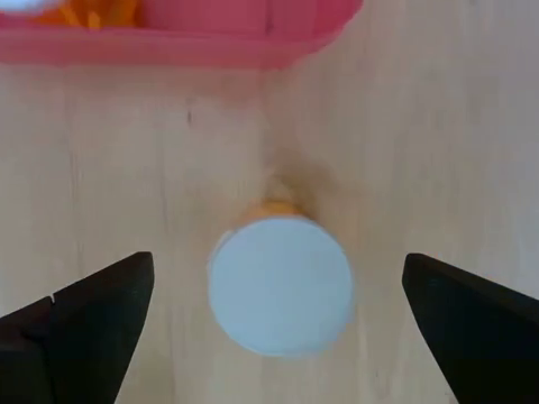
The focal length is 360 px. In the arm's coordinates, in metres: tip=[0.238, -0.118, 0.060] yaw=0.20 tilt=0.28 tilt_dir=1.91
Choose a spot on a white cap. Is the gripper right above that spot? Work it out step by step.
White cap: pixel (280, 271)
Going straight down, the gripper lands at: (265, 265)
Gap right in the picture: about 0.005 m
Gap up in the picture: about -0.002 m
Picture right, in the arm's axes = (cos(yaw), sin(yaw)) = (cos(0.20), sin(0.20)) = (0.980, 0.199)
Picture up, in the arm's axes = (-sin(yaw), cos(yaw)) = (-0.199, 0.980)
Move = gap right * picture right + gap up * picture up = 0.005 * (0.980, 0.199) + (-0.002) * (-0.199, 0.980) = (0.005, -0.001) m
Target = tip + move = (0.238, -0.118) + (0.005, -0.001) = (0.243, -0.119) m
Distance to move = sqrt(0.005^2 + (-0.001)^2) = 0.005 m
Lined up (within 0.02 m)? 0.005 < 0.02, so yes
